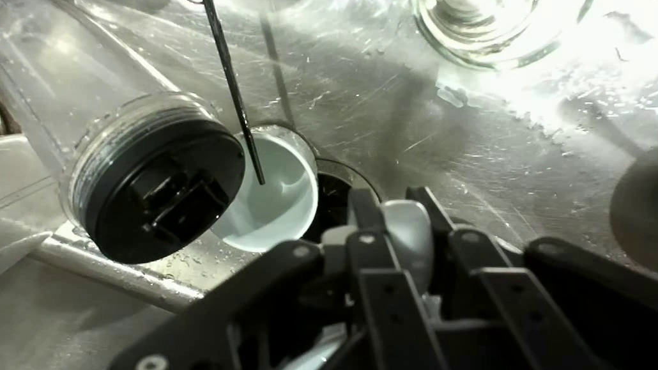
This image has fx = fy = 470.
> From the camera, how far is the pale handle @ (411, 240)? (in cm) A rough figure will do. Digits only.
14
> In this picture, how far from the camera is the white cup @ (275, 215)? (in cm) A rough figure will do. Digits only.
37
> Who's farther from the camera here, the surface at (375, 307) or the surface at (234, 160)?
surface at (234, 160)
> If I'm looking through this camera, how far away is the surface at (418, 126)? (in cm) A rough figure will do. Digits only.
37
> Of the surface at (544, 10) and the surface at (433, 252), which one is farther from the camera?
surface at (544, 10)
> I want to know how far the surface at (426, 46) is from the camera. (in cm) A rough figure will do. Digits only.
35
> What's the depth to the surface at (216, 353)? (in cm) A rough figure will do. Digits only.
8
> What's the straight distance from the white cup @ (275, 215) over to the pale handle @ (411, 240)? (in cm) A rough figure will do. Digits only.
24
